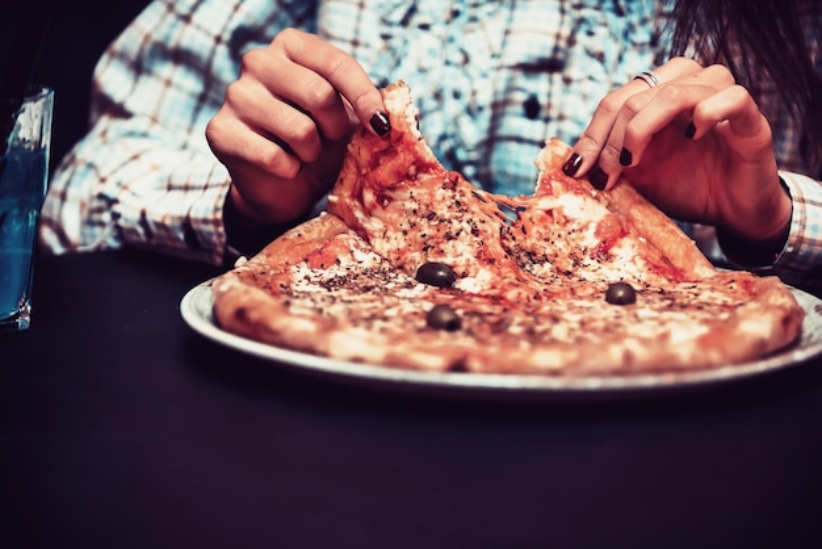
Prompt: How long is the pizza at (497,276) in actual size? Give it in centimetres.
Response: 29.5 centimetres.

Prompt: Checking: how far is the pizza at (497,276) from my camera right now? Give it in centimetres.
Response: 63.4 centimetres.

